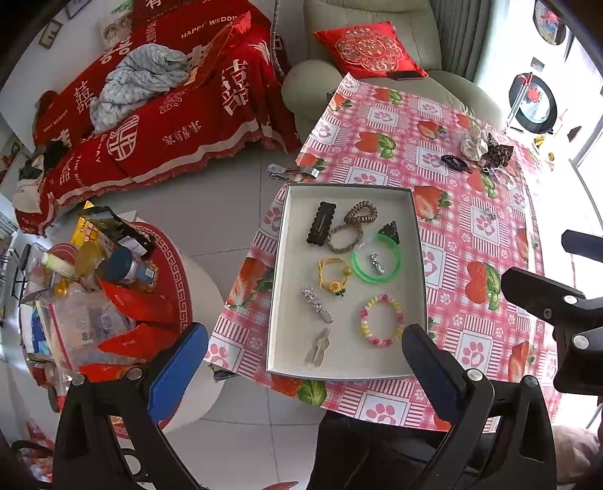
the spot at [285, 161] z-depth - 1099 mm
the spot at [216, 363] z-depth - 286 mm
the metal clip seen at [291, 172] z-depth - 431 mm
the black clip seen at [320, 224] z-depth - 363 mm
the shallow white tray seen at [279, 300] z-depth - 330 mm
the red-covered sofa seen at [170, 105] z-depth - 801 mm
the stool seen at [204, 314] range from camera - 618 mm
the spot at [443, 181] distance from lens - 387 mm
